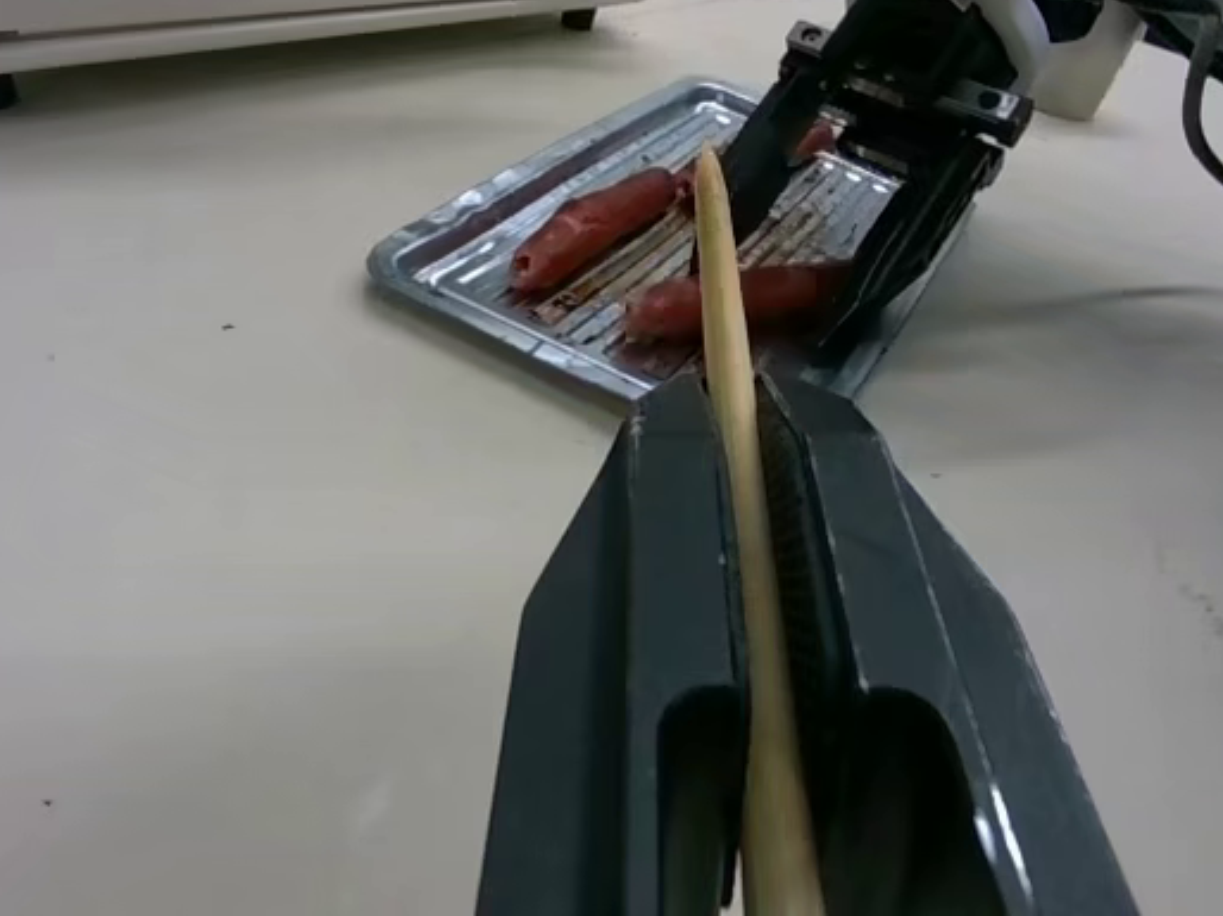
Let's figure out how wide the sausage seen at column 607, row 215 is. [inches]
0.7 inches
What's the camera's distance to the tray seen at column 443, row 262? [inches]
10.7 inches
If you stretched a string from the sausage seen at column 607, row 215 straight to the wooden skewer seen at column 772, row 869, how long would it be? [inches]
9.4 inches
